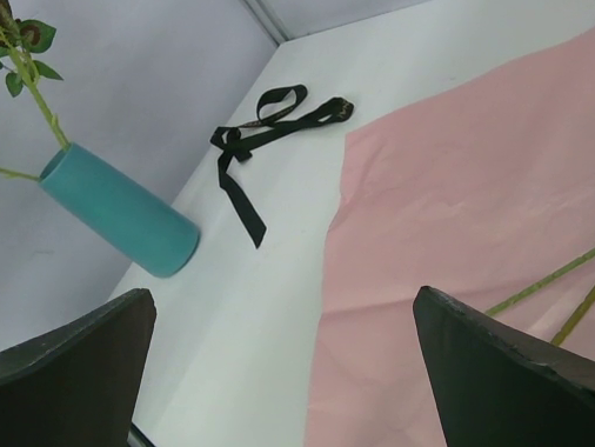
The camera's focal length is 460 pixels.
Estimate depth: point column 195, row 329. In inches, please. 22.1in
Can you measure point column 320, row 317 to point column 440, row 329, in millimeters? 336mm
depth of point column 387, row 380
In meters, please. 0.370m
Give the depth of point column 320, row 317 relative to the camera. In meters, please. 0.455m
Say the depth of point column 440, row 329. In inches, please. 4.9in
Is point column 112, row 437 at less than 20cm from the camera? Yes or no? yes
